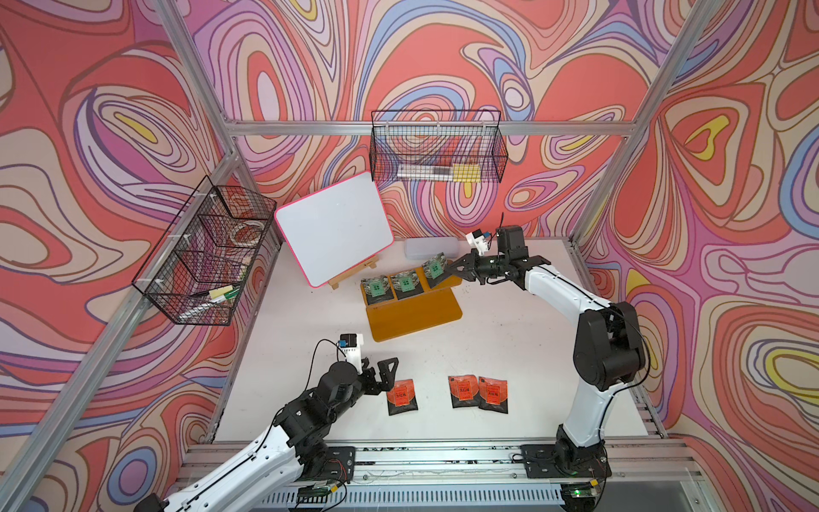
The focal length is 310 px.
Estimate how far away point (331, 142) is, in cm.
96.3
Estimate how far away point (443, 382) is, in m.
0.875
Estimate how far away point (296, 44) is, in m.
0.774
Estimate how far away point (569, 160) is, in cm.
101.8
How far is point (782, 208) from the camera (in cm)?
56.5
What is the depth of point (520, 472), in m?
0.744
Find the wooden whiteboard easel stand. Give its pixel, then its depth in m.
(371, 263), 1.100 m
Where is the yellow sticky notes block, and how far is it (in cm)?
(472, 171), 92.9 cm
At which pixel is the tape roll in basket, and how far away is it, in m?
(258, 225), 0.892 m
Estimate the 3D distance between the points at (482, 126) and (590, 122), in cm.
32.7
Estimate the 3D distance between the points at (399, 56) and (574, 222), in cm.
85.5
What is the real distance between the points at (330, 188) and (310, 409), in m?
0.633
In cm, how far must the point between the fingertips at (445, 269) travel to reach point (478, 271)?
10.6
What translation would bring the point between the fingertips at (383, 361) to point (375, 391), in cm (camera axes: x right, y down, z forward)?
-0.9, 3.8, -10.1
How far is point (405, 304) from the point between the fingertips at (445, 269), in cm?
14.8
